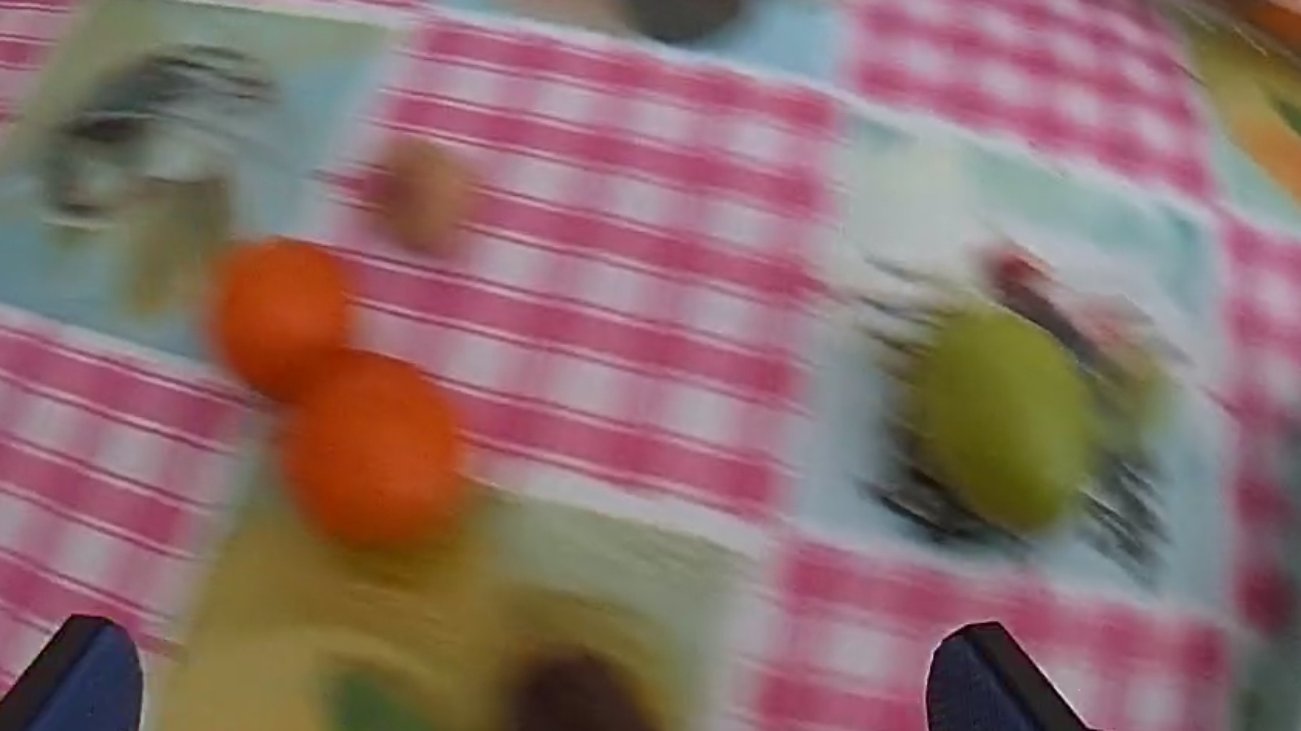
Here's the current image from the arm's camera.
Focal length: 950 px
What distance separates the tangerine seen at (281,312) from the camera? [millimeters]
194 mm
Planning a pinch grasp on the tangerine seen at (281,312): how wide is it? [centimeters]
3.1 cm
